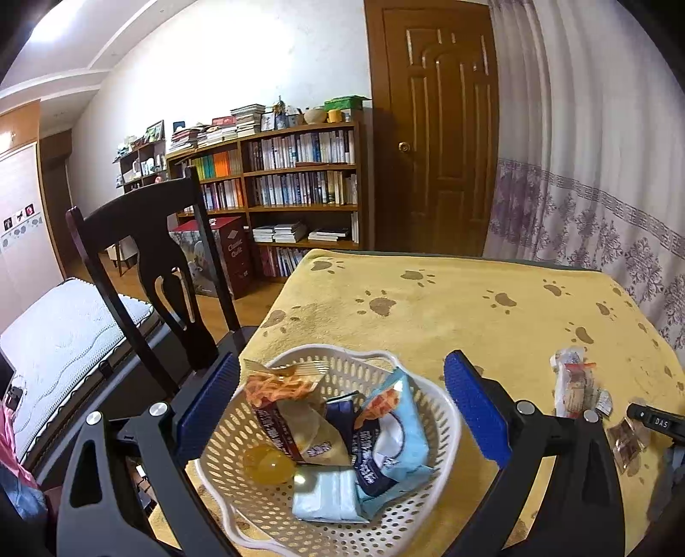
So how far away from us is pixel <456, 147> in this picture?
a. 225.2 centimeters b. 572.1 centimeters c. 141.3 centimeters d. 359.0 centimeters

c. 141.3 centimeters

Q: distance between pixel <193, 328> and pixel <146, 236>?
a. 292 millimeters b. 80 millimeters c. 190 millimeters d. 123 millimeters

a. 292 millimeters

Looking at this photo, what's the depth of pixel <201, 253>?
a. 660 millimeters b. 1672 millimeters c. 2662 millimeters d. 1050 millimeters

b. 1672 millimeters

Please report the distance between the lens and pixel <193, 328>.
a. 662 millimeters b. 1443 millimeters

a. 662 millimeters

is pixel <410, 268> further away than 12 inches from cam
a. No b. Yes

b. Yes

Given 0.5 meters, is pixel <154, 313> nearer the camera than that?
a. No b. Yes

a. No

